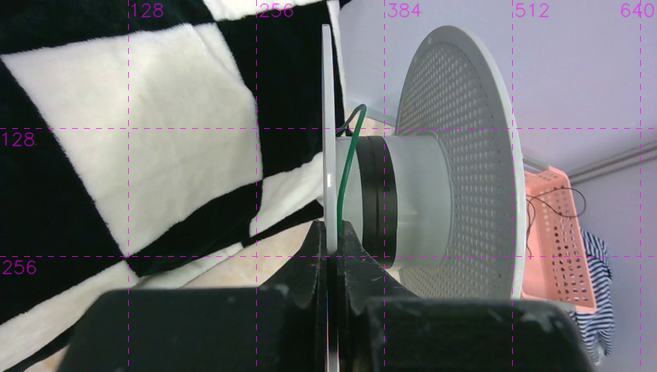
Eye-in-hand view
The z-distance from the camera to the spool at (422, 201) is 16 cm.
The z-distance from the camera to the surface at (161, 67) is 25 cm.
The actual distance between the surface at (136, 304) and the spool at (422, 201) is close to 14 cm.
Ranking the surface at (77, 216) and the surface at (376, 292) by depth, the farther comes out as the surface at (77, 216).
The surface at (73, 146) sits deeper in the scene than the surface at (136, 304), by 18 cm.
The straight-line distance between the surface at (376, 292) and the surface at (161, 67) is 25 cm.
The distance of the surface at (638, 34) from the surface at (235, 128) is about 60 cm.
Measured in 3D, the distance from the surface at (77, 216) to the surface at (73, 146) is 5 cm.
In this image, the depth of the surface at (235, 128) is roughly 30 cm.
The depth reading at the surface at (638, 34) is 49 cm.
